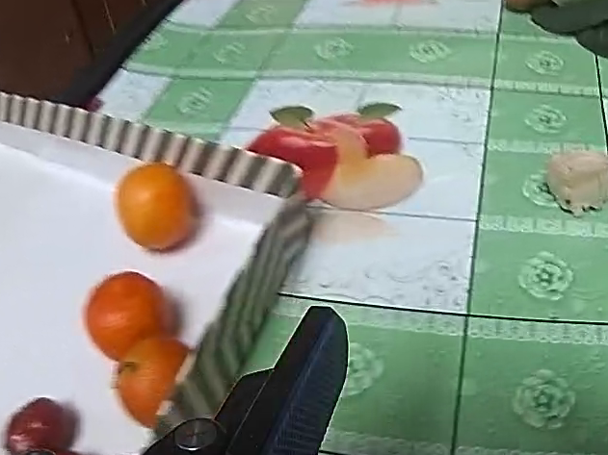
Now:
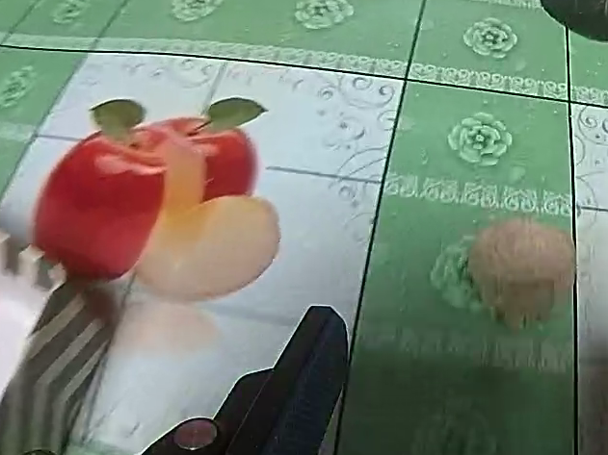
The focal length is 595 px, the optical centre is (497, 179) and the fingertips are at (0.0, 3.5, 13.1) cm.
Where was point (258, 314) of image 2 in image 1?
[413, 214]
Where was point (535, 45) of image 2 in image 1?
[575, 66]
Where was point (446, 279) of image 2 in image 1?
[532, 191]
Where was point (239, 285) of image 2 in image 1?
[398, 200]
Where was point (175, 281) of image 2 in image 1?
[353, 202]
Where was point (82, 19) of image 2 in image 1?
[242, 59]
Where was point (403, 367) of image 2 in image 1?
[509, 237]
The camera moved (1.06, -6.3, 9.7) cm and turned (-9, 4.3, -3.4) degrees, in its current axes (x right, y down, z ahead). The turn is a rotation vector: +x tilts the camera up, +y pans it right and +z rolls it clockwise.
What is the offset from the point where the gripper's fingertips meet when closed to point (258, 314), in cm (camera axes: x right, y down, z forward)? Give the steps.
Match in image 1: (413, 214)
Lens distortion: large, but it mostly cancels out here
With the camera's turn undone = (413, 214) rotated by (9, -4.3, 3.4) degrees = (367, 114)
Shift in y = 114 - 314 = -200 px
Pixels from centre = 114 - 179 = -65 px
Depth = (focal length * move down - pixels from centre * move ahead) / shift = (595 * (-6.3) - (-65) * 9.7) / (-200) = (-3748.5 - (-630.5)) / (-200) = -3118 / (-200) = 15.6 cm
Right of the camera ≈ -6.8 cm
Down from the camera ≈ 3.8 cm
From the fingertips = (right, down, depth) - fingertips = (-6.8, 3.8, 15.6) - (0.0, 3.5, 13.1) = (-6.8, 0.3, 2.5) cm
Between the fingers? no
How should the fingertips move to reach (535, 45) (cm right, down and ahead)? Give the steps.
Match in image 1: (575, 66)
Lens distortion: small
With the camera's turn undone = (575, 66) rotated by (9, -4.3, 3.4) degrees = (542, -30)
Shift in y = -30 - 45 = -75 px
Pixels from centre = -30 - 179 = -209 px
Depth = (focal length * move down - pixels from centre * move ahead) / shift = (595 * (-6.3) - (-209) * 9.7) / (-75) = (-3748.5 - (-2027.3)) / (-75) = -1721.2 / (-75) = 22.9 cm
Right of the camera = (x - centre x) * depth / focal length = (535 - 497) * 22.9 / 595 = 1.5 cm
Down from the camera = (y - centre y) * depth / focal length = (45 - 179) * 22.9 / 595 = -5.2 cm
From the fingertips = (right, down, depth) - fingertips = (1.5, -5.2, 22.9) - (0.0, 3.5, 13.1) = (1.5, -8.7, 9.8) cm
Between the fingers? no
